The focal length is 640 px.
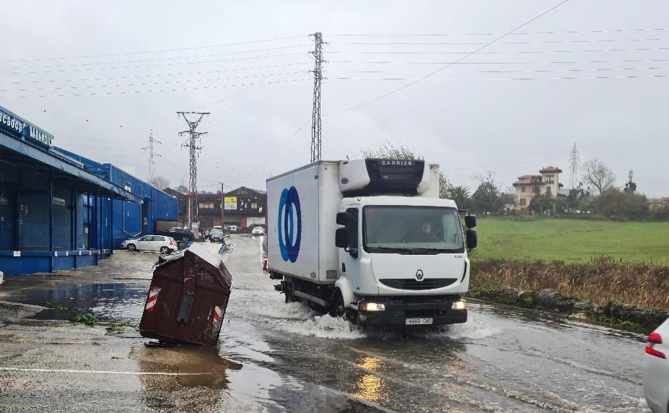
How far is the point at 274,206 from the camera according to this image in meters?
16.3

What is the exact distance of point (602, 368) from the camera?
9.17 meters

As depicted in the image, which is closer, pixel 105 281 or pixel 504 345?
pixel 504 345

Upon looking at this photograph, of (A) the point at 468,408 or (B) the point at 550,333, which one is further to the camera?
(B) the point at 550,333

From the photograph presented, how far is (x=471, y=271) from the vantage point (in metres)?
24.6

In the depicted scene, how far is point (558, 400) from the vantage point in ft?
23.9

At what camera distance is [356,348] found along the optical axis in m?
10.8

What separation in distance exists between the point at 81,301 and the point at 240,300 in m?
4.32

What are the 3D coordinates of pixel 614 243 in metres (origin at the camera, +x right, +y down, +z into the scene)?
(14.11, 1.87, 31.79)

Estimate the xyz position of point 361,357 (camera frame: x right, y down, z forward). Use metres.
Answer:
(0.43, 2.36, 9.92)

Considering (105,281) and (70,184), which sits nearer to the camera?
(105,281)

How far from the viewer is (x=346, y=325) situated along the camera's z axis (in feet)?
40.1

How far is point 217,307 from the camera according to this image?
10486mm

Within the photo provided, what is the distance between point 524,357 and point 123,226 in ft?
162

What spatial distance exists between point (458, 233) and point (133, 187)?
49253 mm

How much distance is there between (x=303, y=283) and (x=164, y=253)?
34432mm

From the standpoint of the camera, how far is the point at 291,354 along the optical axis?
33.8 ft

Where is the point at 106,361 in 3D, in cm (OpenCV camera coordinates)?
(-326, 221, 918)

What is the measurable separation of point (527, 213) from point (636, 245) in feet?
81.8

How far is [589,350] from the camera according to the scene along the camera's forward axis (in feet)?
35.0

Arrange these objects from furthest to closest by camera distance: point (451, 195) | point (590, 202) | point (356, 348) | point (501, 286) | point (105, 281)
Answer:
point (590, 202) → point (451, 195) → point (105, 281) → point (501, 286) → point (356, 348)

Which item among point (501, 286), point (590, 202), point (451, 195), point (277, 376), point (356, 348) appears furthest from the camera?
point (590, 202)

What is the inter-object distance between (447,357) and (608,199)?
43532 mm
